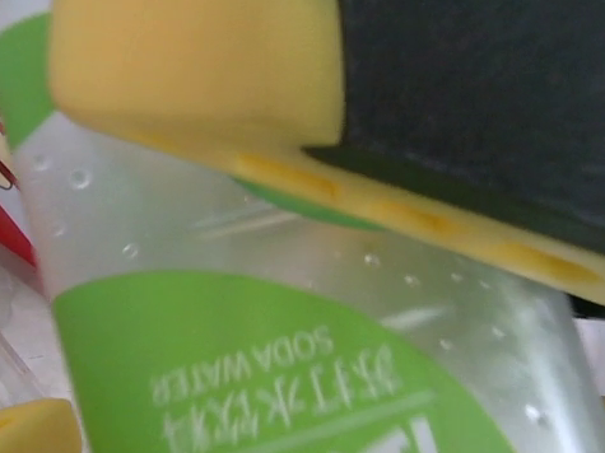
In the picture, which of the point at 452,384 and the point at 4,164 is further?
the point at 4,164

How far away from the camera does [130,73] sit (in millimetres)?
45

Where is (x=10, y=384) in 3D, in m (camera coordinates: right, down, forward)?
(-0.122, 0.066, 0.210)

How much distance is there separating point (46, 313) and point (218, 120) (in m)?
0.221

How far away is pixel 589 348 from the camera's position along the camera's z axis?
0.392 metres

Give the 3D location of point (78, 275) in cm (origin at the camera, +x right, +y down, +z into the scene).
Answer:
(-2.8, 0.6, 6.2)

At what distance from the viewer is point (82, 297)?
0.062 m

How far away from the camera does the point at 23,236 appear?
17.7 centimetres

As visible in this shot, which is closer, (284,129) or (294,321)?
(284,129)

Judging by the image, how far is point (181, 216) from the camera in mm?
61

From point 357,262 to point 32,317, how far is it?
21.0 cm

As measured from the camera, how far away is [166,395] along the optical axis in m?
0.057

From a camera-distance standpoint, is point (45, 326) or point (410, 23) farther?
point (45, 326)

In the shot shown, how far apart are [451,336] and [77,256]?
4.6 cm

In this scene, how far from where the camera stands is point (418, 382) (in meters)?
0.056

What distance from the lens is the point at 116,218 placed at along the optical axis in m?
0.062
